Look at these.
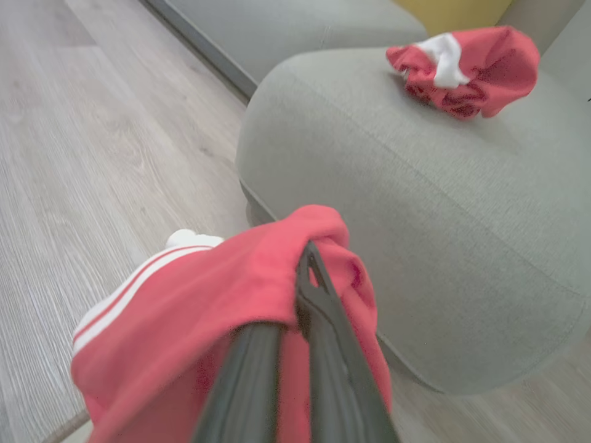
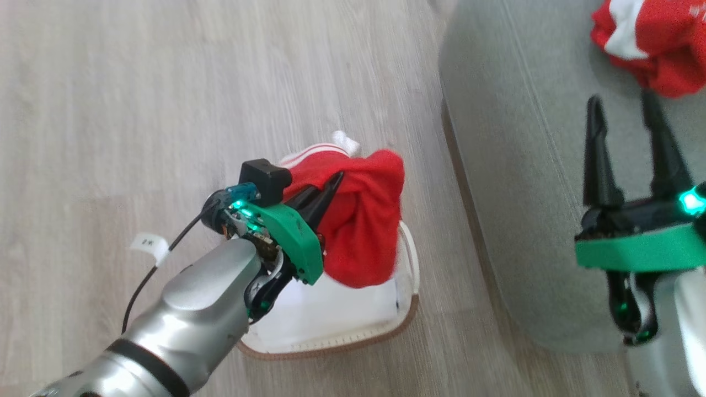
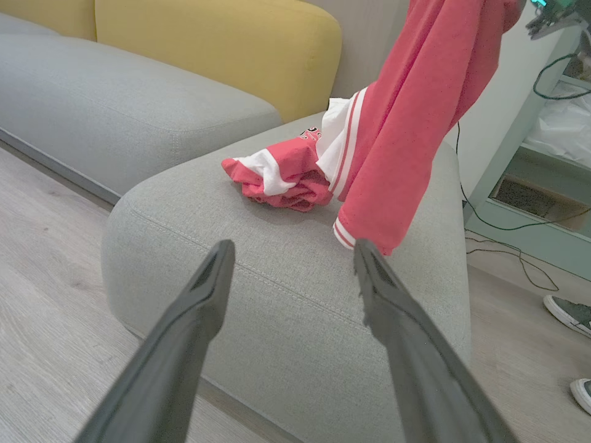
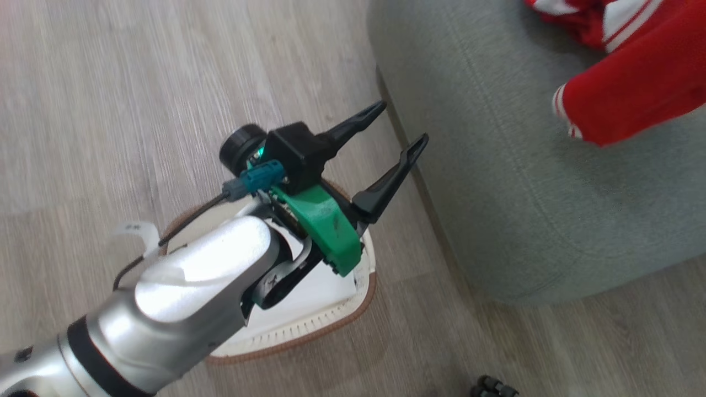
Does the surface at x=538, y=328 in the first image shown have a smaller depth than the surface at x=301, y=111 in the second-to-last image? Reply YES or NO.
YES
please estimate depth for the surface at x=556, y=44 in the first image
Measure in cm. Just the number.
110.5
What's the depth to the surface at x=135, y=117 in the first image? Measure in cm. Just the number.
76.8
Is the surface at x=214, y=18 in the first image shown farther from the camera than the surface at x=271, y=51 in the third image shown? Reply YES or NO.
NO
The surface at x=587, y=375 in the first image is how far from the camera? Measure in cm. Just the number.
66.4
